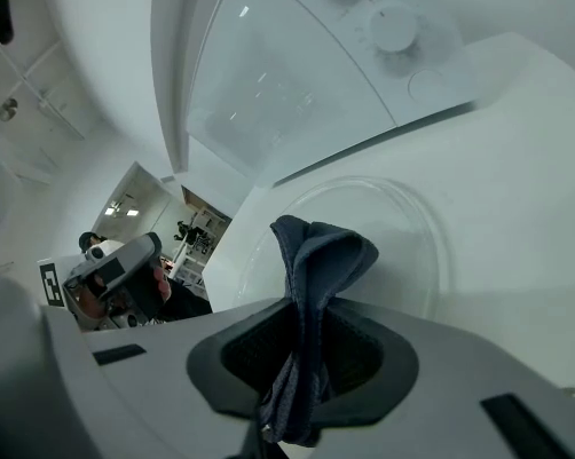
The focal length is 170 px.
1. I'm trying to figure out how much farther back point (158, 194) is than the plate @ (400, 210). Any idea?
179.0 inches
2. How far is point (345, 191) from me, looking through this camera?
8.0 inches
3. Tell me the distance from the viewpoint to point (241, 68).
6.5 inches
4. When you look at this photo, can you tell me which of the two, point (206, 238) or point (419, 74), is positioned farther away from the camera that took it?
point (206, 238)
5. From the camera, how far is point (193, 189)?
114.8 inches
6. the depth at point (298, 274)?
4.0 inches
7. Estimate the distance that separates point (193, 189) and point (345, 191).
130.4 inches
